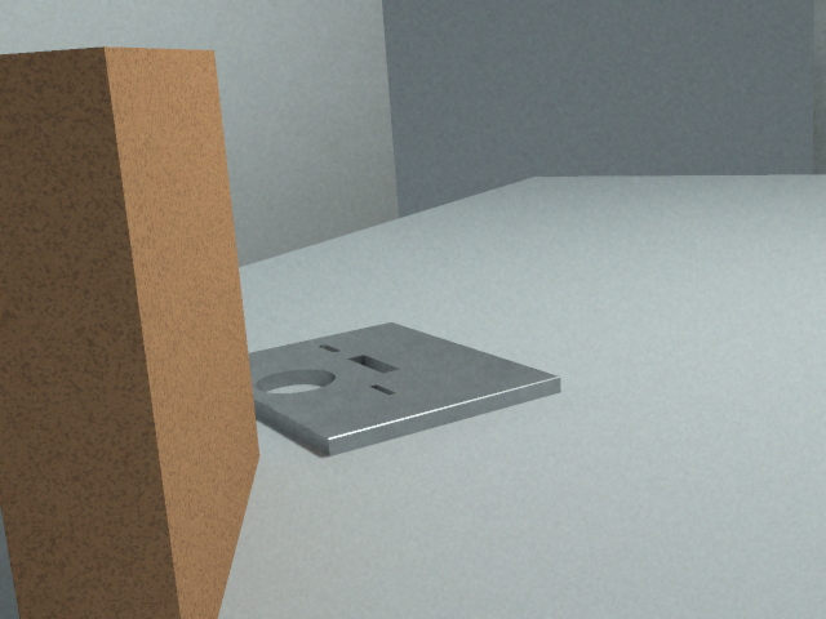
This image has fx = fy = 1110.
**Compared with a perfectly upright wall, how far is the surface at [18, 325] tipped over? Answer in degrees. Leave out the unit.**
0

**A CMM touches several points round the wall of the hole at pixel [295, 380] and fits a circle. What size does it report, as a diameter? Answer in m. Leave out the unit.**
0.041

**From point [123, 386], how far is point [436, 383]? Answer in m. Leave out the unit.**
0.277

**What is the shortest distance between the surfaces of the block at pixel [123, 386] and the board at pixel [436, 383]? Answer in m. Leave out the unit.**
0.023

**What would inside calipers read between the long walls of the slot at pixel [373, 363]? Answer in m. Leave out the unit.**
0.010

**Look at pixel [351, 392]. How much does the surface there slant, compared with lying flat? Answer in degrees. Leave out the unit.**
0

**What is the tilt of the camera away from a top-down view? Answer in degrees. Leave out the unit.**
77

